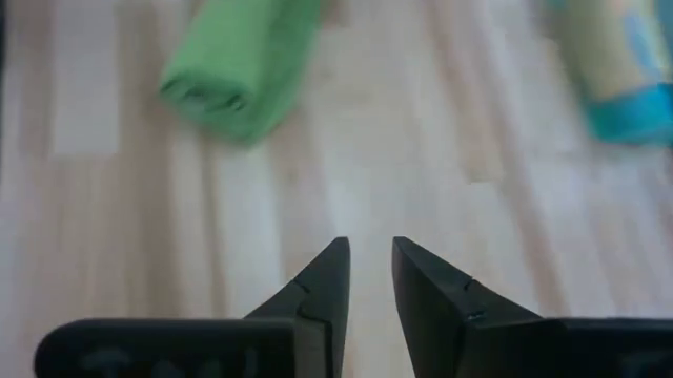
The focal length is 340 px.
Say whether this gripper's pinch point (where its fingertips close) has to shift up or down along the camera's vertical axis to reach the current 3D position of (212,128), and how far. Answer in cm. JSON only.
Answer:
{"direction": "up", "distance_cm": 5.8}

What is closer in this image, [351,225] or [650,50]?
[351,225]

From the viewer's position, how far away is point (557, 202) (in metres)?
0.34

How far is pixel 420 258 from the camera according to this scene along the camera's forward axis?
8.9 centimetres

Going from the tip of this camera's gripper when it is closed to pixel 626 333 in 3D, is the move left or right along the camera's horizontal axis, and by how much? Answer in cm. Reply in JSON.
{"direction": "right", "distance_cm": 1.9}

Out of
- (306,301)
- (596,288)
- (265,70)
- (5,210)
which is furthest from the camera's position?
(596,288)

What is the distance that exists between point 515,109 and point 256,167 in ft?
0.91

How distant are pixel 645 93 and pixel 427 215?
0.32 metres

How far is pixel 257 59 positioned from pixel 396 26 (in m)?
0.15

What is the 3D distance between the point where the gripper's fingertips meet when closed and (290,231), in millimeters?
122

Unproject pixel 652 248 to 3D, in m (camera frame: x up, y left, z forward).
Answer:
(-0.067, -0.361, 0.385)

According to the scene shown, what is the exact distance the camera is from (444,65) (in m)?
0.32

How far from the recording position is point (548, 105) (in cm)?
37.7

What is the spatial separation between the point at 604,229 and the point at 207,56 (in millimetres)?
413

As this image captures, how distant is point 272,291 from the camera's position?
0.21 meters

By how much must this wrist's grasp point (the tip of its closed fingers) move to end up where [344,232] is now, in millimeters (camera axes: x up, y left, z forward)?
(-11, 6, 130)

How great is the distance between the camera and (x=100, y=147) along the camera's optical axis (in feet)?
0.63

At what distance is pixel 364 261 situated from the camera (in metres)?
0.24

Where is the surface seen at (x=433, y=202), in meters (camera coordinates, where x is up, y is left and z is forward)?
(-0.010, -0.079, 0.277)

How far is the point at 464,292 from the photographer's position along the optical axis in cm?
6.8

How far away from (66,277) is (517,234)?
0.33 m

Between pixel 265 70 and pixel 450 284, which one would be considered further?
pixel 265 70

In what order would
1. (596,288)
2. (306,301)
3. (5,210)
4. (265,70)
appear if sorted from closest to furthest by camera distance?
1. (306,301)
2. (5,210)
3. (265,70)
4. (596,288)

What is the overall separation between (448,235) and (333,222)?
0.329 ft

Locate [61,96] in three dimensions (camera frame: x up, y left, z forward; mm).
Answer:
(53, 157, 190)

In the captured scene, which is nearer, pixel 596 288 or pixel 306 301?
pixel 306 301

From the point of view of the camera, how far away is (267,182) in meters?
0.23
